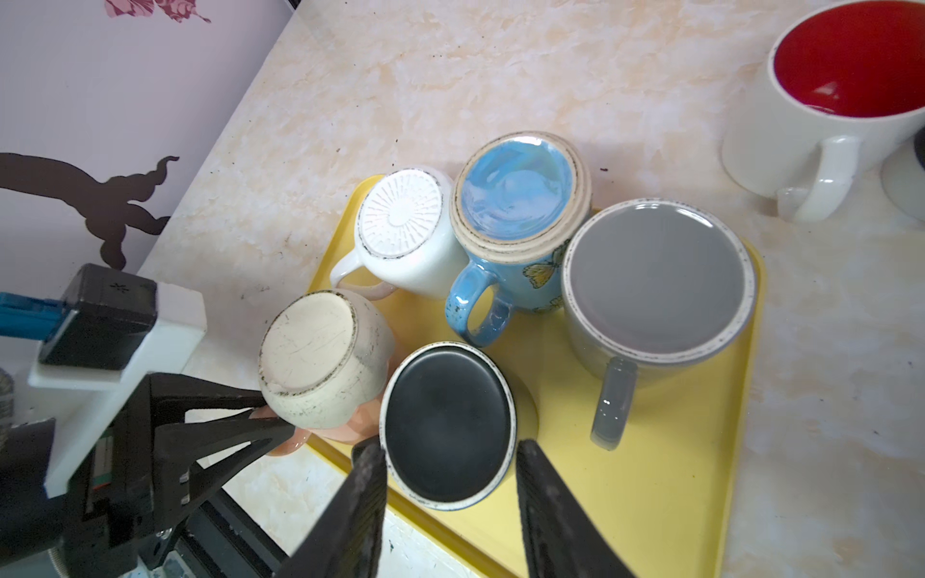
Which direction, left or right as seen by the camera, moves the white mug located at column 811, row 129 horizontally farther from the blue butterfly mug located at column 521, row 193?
right
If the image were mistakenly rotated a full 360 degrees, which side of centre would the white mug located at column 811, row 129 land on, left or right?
right
